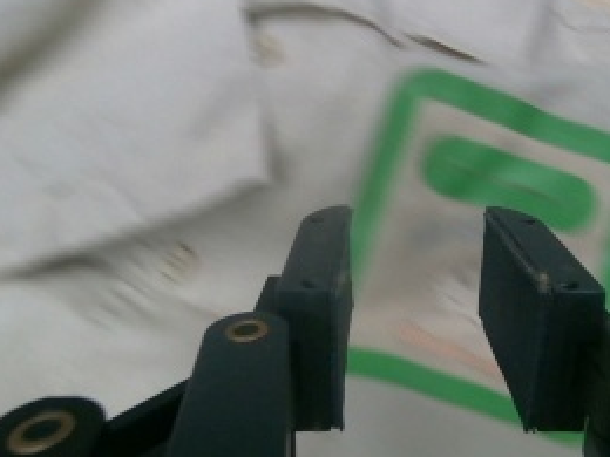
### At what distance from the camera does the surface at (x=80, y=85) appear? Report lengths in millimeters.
209

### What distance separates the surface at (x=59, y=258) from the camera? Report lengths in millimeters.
183

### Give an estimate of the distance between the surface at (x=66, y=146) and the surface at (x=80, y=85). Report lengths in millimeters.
27

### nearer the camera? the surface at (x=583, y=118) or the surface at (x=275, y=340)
surface at (x=275, y=340)

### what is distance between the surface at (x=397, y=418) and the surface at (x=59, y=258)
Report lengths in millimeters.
124

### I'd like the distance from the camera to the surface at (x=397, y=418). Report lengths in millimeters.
159

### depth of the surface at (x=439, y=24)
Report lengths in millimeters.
215

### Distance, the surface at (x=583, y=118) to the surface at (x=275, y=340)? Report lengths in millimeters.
183

